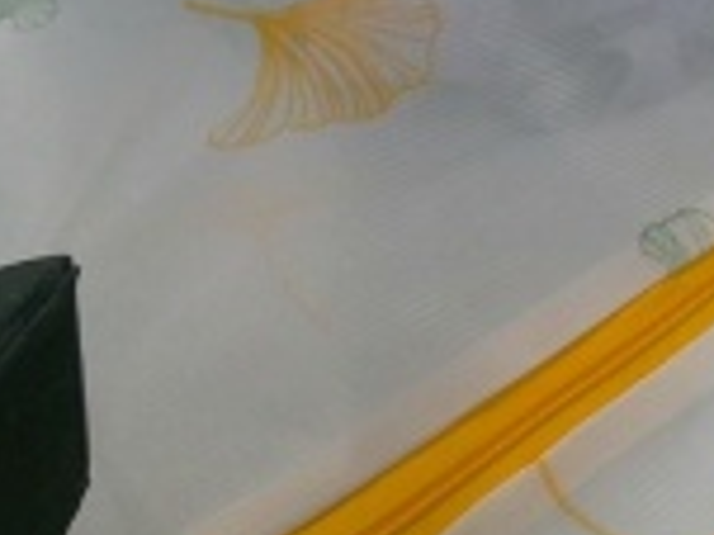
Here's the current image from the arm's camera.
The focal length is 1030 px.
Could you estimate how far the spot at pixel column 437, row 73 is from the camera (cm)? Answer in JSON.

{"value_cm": 26.4}

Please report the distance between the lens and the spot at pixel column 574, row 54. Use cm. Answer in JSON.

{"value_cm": 26.8}

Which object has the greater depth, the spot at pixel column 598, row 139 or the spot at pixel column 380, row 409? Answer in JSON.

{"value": "spot at pixel column 598, row 139"}

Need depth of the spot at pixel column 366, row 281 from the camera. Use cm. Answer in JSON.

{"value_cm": 20.9}

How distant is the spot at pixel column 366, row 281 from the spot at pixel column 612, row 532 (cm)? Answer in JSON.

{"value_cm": 7.0}

